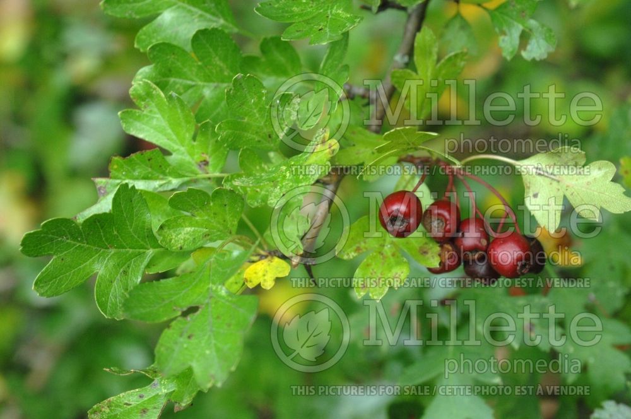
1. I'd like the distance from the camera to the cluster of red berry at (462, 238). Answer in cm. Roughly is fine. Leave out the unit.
22
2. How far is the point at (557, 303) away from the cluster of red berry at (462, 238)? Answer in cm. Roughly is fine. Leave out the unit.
6
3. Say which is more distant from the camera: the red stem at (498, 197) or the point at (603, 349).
point at (603, 349)
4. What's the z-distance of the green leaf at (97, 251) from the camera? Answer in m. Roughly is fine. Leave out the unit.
0.21
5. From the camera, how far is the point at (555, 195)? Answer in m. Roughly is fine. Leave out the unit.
0.21
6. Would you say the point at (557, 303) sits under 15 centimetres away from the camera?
no
